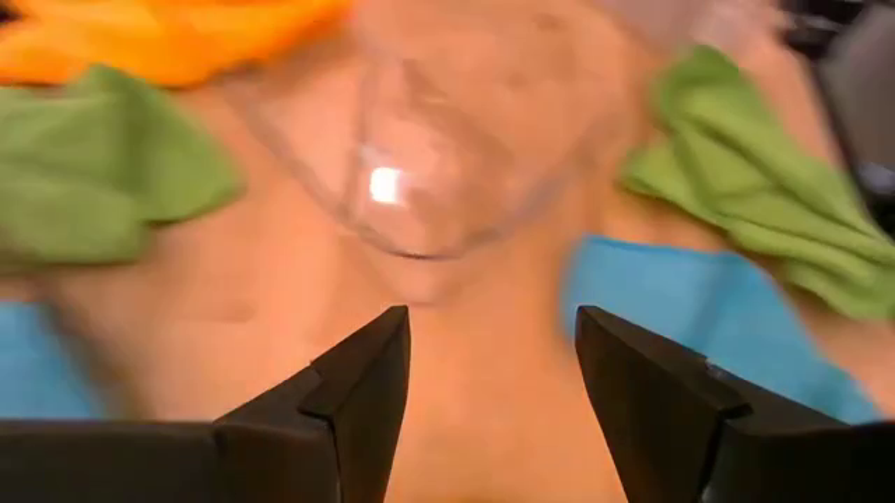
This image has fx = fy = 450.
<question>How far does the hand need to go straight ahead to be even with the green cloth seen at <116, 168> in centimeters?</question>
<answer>approx. 20.5 centimetres</answer>
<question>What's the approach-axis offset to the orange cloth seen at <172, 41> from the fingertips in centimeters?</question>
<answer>approx. 29.4 centimetres</answer>
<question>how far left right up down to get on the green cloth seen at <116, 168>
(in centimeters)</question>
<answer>23.5 centimetres to the left, then 0.8 centimetres up</answer>
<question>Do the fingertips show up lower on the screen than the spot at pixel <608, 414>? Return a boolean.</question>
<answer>false</answer>
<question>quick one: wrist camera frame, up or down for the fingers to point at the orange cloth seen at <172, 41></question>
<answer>up</answer>
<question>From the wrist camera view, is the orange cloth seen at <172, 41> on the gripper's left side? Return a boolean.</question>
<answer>true</answer>
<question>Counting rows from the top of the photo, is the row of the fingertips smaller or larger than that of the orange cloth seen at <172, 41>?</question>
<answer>larger</answer>
